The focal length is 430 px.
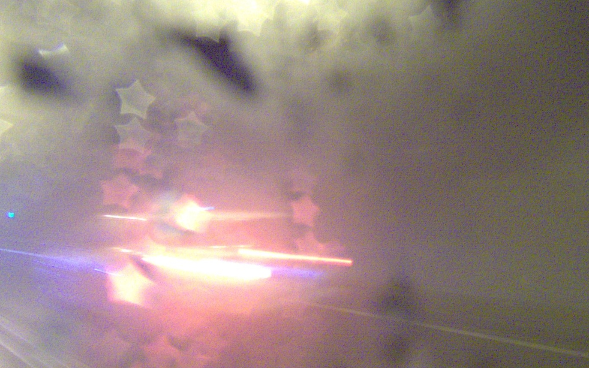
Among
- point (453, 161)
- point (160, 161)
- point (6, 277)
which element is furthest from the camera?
point (160, 161)

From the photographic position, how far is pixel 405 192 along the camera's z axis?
24.7 ft

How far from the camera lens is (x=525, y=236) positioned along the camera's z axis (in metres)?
5.96

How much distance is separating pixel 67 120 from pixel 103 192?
771 cm

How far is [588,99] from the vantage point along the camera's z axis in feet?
18.0

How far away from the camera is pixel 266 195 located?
33.3 feet

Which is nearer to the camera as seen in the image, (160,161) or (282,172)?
(282,172)

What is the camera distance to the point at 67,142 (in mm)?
20317

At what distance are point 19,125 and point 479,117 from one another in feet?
55.0

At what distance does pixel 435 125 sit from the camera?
7125 mm

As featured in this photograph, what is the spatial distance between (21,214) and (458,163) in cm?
3155

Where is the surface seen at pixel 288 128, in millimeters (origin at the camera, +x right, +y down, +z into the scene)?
(-111, -1185, 9502)

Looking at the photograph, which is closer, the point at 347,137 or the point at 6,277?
the point at 347,137

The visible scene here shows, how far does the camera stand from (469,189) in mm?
6647

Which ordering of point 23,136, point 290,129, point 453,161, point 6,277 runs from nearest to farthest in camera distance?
point 453,161, point 290,129, point 6,277, point 23,136

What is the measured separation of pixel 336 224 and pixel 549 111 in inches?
168

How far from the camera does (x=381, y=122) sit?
784cm

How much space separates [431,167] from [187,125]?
24.1ft

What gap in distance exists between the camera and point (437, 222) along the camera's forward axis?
23.0 ft

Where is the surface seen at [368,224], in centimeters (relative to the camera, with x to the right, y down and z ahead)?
(143, 76, 808)

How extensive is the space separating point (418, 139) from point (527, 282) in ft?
9.31

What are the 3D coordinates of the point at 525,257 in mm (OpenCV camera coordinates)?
(3353, 1036, 5911)
